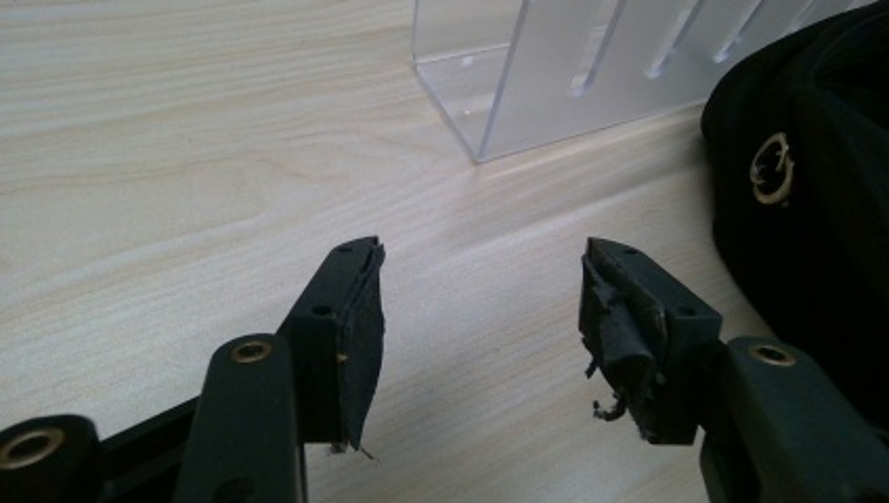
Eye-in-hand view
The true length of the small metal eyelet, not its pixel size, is 25 millimeters.
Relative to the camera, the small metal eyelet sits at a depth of 159 millimeters.
